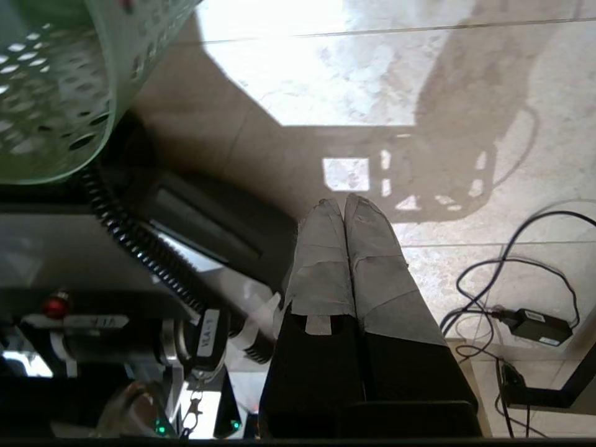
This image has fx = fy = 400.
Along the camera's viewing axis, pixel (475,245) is 682 mm out.
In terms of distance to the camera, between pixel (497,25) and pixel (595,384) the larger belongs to pixel (595,384).
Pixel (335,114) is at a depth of 543 mm.
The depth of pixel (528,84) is 507 mm.
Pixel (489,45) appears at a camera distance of 481 mm.
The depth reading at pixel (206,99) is 539 mm.
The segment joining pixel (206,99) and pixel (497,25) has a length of 373 mm.
